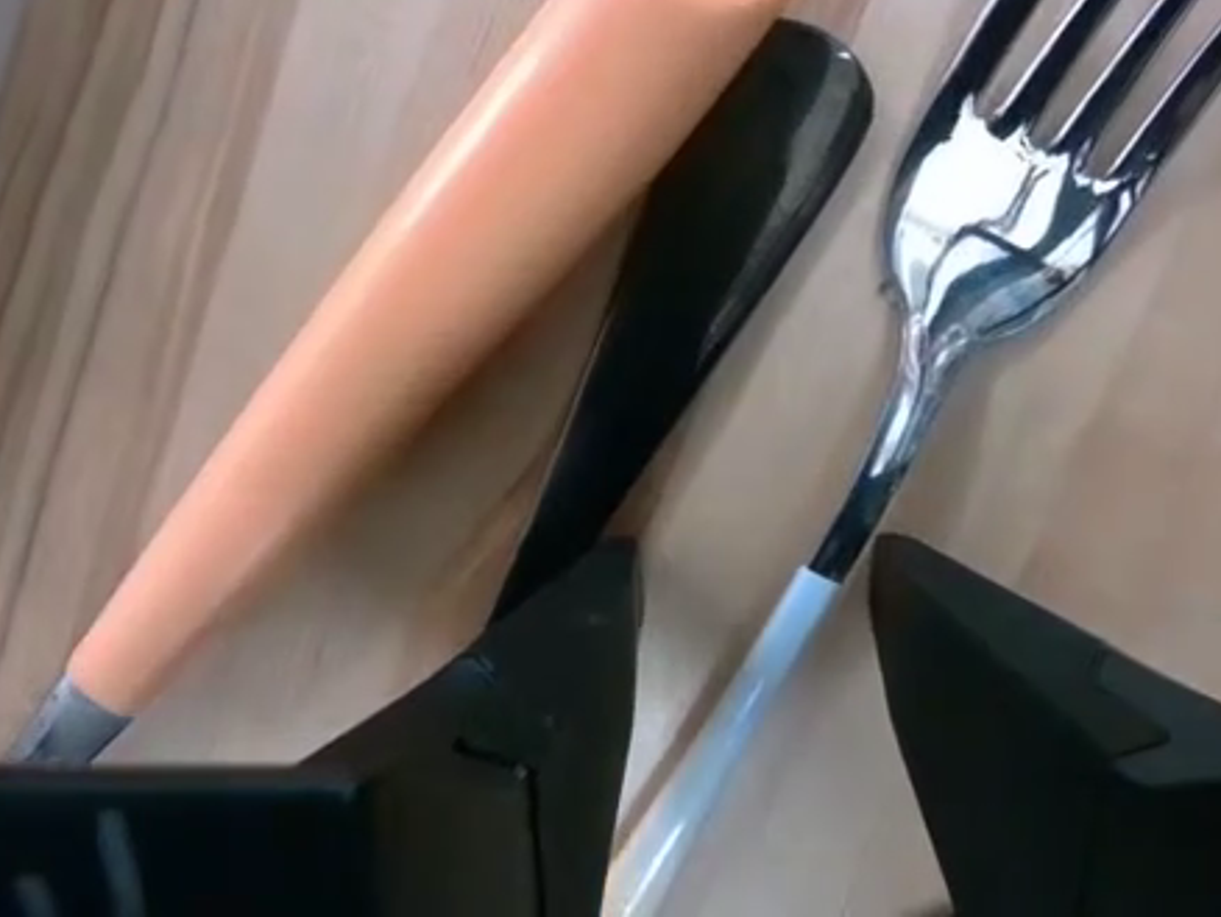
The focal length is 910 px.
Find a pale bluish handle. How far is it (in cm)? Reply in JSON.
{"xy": [659, 845], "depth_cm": 10.4}
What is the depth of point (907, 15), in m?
0.084
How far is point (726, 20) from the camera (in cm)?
7.5
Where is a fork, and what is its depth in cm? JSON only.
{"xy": [1004, 210], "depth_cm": 8.7}
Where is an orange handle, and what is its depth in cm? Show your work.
Position in the image: (628, 54)
Edges: (354, 259), (480, 356)
Size in pixels = √((480 − 354)² + (356 − 259)²) = 159 px
Actual size ≈ 1.4 cm
Depth = focal length × actual size ÷ size in pixels = 910 × 1.4 ÷ 159 = 8.0 cm
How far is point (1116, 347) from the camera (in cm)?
9.2
